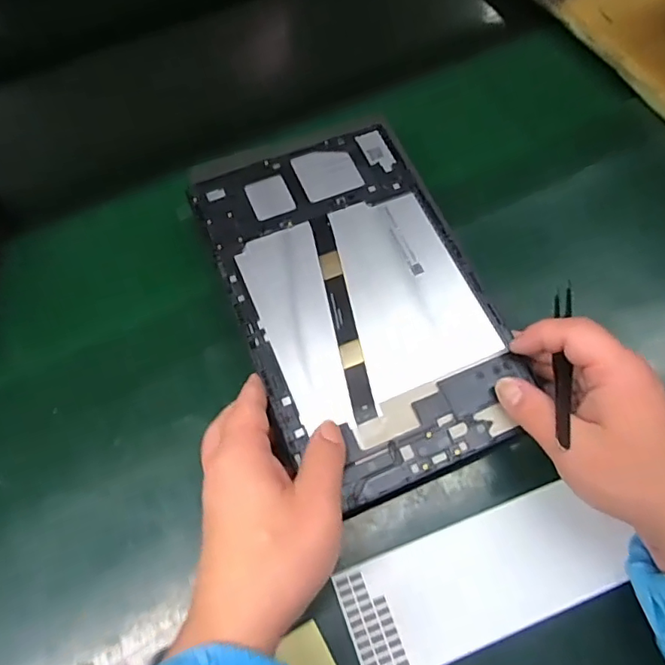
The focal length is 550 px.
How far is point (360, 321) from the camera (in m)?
0.344
